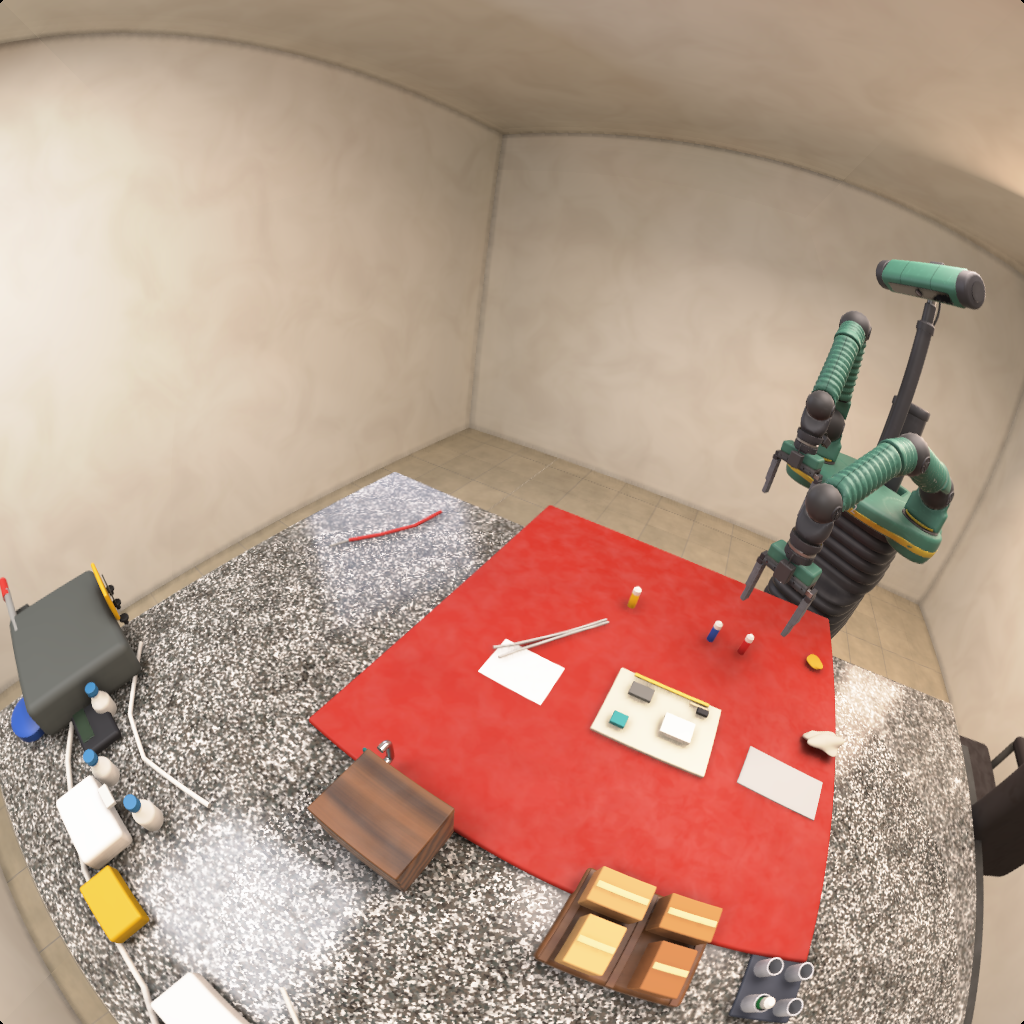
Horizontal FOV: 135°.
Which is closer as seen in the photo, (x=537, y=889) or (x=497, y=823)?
(x=537, y=889)

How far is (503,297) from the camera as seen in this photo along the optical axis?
316.4 cm

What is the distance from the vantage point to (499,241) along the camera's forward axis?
9.712 feet

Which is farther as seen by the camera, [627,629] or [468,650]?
[627,629]

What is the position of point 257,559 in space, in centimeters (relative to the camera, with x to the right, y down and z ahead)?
(-61.7, 11.5, 92.7)

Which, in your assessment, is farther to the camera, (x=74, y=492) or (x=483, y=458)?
(x=483, y=458)

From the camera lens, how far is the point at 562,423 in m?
3.387

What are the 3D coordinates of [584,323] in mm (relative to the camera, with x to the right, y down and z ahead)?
(529, -1377, 2945)

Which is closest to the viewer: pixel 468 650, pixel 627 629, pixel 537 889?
pixel 537 889

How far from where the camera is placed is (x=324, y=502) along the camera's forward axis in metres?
2.560

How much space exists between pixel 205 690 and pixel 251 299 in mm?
1833

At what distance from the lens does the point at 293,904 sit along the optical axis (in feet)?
1.166

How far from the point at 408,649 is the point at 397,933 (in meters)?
0.505

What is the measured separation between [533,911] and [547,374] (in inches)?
129.64

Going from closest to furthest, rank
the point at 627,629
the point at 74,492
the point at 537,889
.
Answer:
the point at 537,889
the point at 627,629
the point at 74,492

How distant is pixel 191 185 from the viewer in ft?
3.590

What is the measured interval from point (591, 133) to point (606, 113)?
48.4cm

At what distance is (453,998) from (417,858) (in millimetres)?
220

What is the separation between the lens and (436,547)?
1070 millimetres

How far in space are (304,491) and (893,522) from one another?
2788 millimetres

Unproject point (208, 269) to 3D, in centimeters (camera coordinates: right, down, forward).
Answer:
(-134.0, -107.1, 138.1)

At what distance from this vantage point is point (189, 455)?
167.6 centimetres

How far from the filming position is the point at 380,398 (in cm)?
274.9
